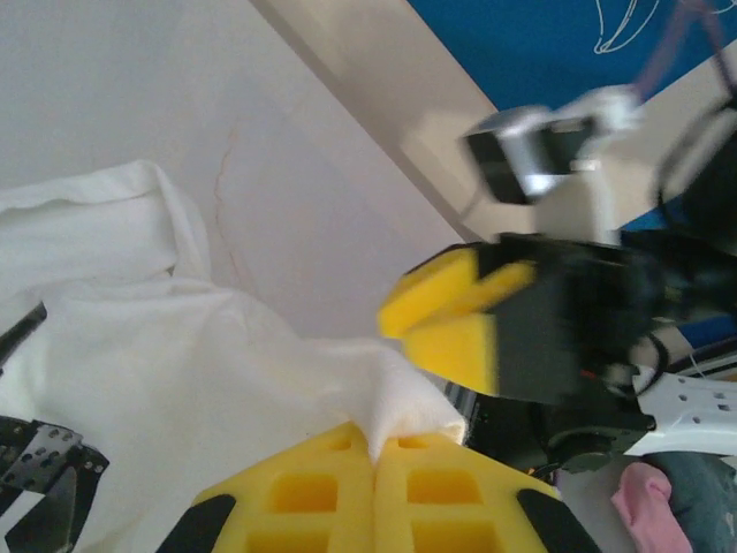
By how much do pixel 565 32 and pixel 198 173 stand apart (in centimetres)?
43.2

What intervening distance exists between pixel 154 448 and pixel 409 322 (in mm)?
148

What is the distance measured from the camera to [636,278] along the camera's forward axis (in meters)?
0.184

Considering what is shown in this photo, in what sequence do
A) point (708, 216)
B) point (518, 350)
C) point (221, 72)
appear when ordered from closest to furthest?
point (518, 350)
point (708, 216)
point (221, 72)

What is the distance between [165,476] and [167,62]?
14.36 inches

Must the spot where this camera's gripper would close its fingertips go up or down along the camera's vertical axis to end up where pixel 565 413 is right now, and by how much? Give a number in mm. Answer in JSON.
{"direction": "down", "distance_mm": 76}

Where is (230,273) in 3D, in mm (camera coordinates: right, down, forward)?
(-109, -2, 356)

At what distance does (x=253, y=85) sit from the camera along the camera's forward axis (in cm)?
48.4

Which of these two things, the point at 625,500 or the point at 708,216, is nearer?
the point at 708,216

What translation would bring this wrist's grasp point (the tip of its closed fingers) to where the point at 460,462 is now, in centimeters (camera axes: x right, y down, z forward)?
(1.3, -0.5, -2.1)

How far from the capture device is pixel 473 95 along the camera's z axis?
1.907ft

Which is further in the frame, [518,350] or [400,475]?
[518,350]

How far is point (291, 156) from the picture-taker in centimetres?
47.0

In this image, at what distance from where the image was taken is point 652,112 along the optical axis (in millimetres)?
518

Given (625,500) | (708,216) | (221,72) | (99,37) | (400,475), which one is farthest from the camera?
(625,500)

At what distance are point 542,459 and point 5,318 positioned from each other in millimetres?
398

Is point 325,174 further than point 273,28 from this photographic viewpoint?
No

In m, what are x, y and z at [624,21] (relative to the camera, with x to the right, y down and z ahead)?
(0.276, -0.275, 0.483)

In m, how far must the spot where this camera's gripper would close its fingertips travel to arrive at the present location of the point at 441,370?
0.099

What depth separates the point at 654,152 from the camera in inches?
21.25

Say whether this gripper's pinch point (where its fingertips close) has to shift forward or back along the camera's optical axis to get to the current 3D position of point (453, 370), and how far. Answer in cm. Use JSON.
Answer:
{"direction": "forward", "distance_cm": 9.2}

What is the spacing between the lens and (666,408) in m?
0.349

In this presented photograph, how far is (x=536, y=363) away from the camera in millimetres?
187

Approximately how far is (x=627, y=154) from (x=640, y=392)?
0.327 meters

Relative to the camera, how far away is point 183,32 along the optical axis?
17.84 inches

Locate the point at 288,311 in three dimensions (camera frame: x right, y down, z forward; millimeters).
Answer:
(-67, 30, 375)

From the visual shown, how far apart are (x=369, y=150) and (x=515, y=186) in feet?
1.261
